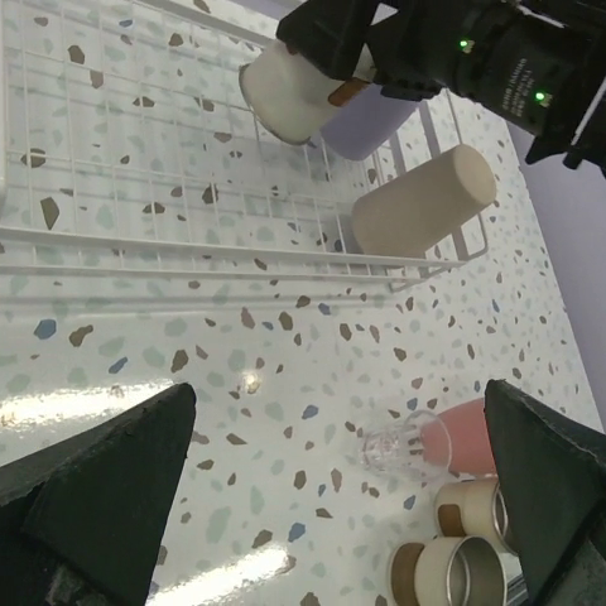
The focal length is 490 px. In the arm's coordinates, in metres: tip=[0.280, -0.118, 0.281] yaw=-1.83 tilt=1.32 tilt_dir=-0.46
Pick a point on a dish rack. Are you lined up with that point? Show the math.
Dish rack: at (125, 163)
Going straight down, the gripper lands at: (117, 464)
Offset right in the image ~ -0.040 m
Offset up in the image ~ 0.243 m
Image right, in the arm's axes = (cos(yaw), sin(yaw)) = (cos(-1.83), sin(-1.83)) = (-0.256, -0.967)
Image up, in the arm's axes = (-sin(yaw), cos(yaw)) = (0.967, -0.256)
Move = offset right * image right + offset up * image up = -0.040 * (-0.256, -0.967) + 0.243 * (0.967, -0.256) = (0.245, -0.024) m
Target = tip + move = (0.280, -0.118) + (0.245, -0.024) = (0.525, -0.142) m
Distance to move = sqrt(0.245**2 + (-0.024)**2) = 0.246 m
Lined up (within 0.02 m)? 0.246 >= 0.02, so no
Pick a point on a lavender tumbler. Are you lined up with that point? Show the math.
Lavender tumbler: at (373, 116)
Going straight down, the gripper lands at: (117, 464)
Offset right in the image ~ 0.147 m
Offset up in the image ~ 0.326 m
Image right, in the arm's axes = (cos(yaw), sin(yaw)) = (cos(-1.83), sin(-1.83)) = (-0.256, -0.967)
Image up, in the arm's axes = (-sin(yaw), cos(yaw)) = (0.967, -0.256)
Move = offset right * image right + offset up * image up = 0.147 * (-0.256, -0.967) + 0.326 * (0.967, -0.256) = (0.278, -0.226) m
Target = tip + move = (0.280, -0.118) + (0.278, -0.226) = (0.558, -0.344) m
Distance to move = sqrt(0.278**2 + (-0.226)**2) = 0.358 m
Lined up (within 0.02 m)? 0.358 >= 0.02, so no
